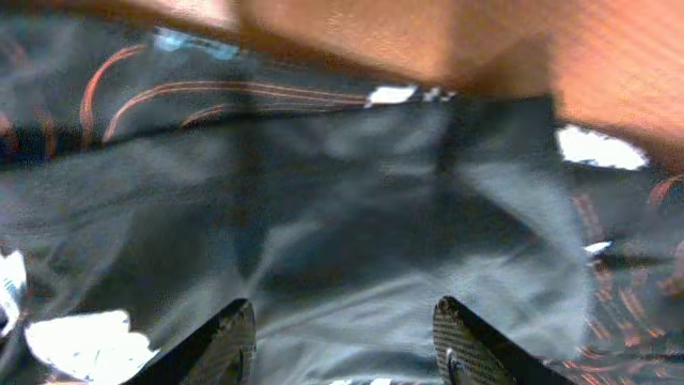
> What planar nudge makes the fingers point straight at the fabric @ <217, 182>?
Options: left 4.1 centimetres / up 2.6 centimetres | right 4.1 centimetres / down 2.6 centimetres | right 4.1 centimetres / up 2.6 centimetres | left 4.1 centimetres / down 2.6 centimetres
left 4.1 centimetres / up 2.6 centimetres
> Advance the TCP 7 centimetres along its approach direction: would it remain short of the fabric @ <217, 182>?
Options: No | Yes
No
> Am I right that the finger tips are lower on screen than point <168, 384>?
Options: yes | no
no
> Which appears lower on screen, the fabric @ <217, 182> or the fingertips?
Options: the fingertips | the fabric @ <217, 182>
the fingertips
